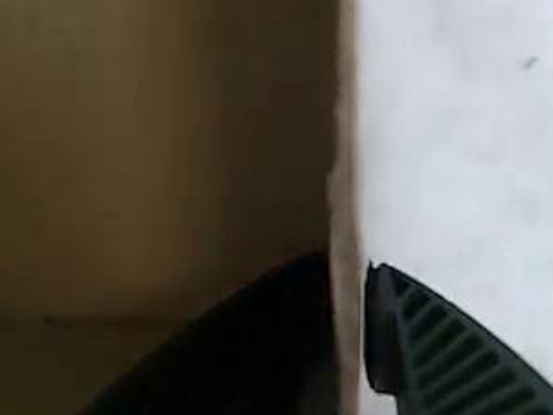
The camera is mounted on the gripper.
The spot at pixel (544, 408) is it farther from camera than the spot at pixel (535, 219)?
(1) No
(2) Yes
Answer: 1
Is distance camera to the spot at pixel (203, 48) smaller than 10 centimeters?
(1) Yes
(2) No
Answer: 2
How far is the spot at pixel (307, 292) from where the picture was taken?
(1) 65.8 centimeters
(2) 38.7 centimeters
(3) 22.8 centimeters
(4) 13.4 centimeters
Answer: 4
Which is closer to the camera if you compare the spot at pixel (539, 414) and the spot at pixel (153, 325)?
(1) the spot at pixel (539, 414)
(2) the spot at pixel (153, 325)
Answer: 1
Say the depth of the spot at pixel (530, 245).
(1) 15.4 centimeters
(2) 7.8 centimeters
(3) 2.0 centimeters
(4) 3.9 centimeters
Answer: 1
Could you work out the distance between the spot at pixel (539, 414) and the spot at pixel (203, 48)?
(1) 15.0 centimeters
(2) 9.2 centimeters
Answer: 2
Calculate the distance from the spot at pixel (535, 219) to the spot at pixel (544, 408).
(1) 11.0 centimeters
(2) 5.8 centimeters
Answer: 2
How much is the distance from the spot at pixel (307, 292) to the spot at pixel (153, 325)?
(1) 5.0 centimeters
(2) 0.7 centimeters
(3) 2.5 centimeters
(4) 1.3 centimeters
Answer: 1
